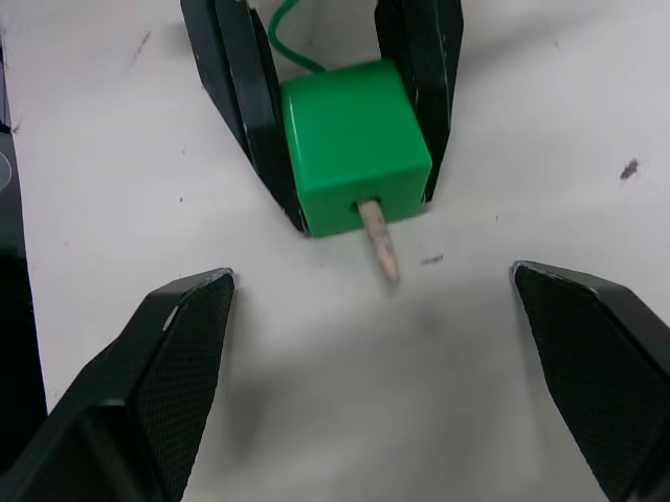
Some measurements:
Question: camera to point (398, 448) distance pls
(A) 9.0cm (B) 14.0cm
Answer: A

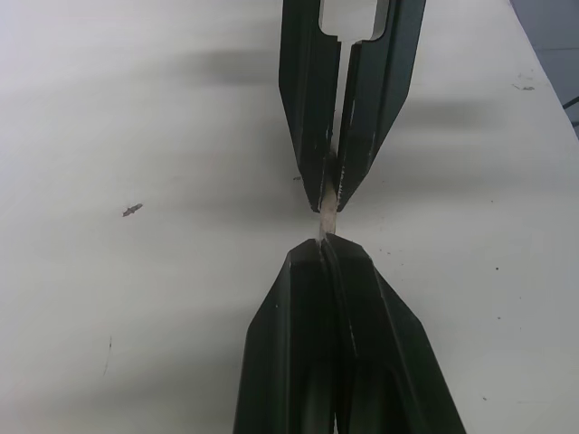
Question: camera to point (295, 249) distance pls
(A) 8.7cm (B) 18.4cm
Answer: A

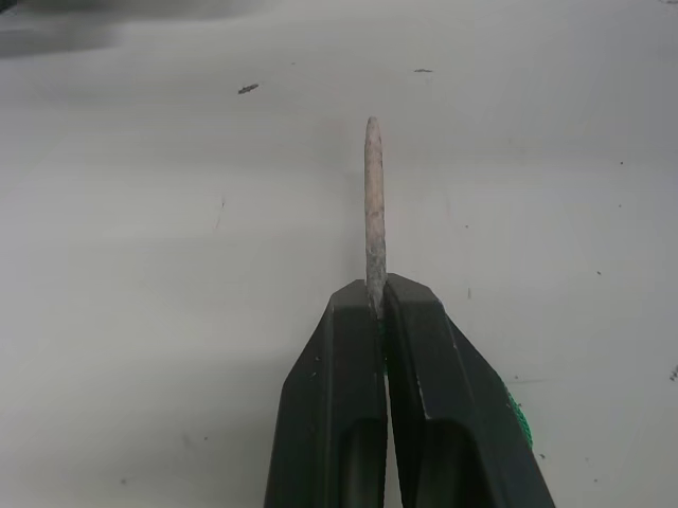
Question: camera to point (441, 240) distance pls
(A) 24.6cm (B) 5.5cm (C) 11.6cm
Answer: C

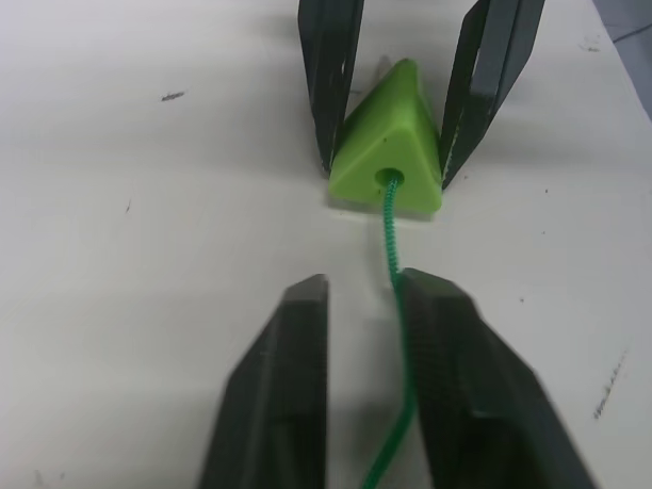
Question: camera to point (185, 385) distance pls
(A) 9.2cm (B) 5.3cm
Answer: A

